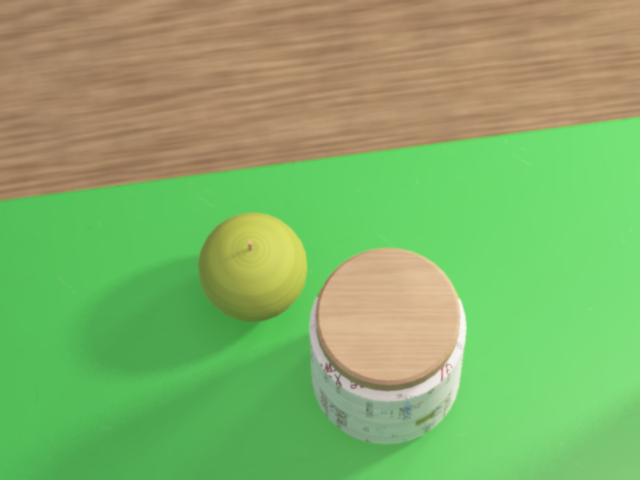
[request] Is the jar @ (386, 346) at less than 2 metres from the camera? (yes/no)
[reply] Yes.
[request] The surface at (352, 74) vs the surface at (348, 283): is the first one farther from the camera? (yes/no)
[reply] Yes.
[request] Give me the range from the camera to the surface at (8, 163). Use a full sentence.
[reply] The range from the camera to the surface at (8, 163) is 2.47 metres.
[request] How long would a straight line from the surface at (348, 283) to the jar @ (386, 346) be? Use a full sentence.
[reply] As the crow flies, the surface at (348, 283) to the jar @ (386, 346) is 0.04 metres.
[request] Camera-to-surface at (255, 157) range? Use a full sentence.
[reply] The estimated depth of the surface at (255, 157) from the camera is 2.47 metres.
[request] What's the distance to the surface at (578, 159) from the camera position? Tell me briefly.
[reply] The depth of the surface at (578, 159) is 1.47 metres.
